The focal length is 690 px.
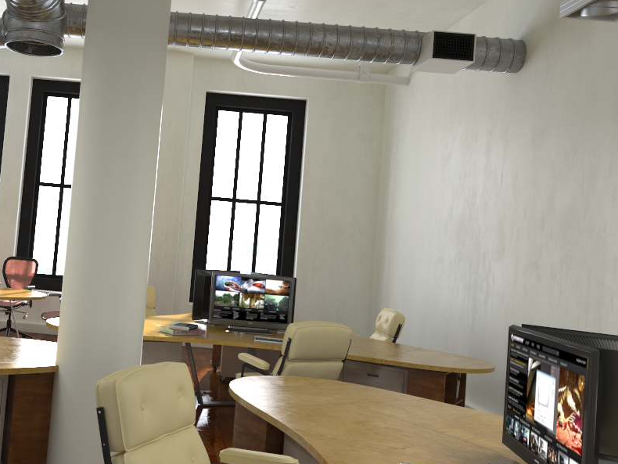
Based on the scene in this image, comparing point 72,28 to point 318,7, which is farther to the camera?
point 318,7

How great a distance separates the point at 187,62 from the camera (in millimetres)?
10331

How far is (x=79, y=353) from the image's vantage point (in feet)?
12.6

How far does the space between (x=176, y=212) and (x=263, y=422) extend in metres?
6.81

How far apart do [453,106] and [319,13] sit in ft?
6.30

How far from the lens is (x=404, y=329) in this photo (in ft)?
31.7

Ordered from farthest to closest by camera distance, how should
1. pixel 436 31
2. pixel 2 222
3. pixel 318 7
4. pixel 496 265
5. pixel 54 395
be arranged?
pixel 2 222 → pixel 318 7 → pixel 496 265 → pixel 436 31 → pixel 54 395

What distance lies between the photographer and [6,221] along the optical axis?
9903 millimetres

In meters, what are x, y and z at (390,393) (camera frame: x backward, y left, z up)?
(-4.40, -0.46, -0.96)

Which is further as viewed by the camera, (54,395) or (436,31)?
(436,31)

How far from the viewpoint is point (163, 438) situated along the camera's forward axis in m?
2.73

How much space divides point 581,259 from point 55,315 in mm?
5548

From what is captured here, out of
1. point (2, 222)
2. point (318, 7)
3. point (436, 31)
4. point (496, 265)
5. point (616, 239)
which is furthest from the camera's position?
point (2, 222)

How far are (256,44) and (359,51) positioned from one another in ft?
3.25

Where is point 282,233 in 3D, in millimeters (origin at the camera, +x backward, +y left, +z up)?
(-11172, 421, -25)

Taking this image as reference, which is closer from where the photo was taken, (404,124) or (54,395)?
(54,395)

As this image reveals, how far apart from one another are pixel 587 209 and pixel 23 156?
7626mm

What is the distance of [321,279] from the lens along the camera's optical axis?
36.0 feet

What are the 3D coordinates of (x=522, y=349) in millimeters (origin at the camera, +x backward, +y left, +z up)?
(-3075, -829, -467)

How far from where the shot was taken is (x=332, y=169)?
36.2ft

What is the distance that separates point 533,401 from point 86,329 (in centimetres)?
228

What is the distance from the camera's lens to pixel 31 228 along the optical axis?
1029 centimetres

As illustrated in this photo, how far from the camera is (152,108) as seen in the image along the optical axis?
13.3 feet
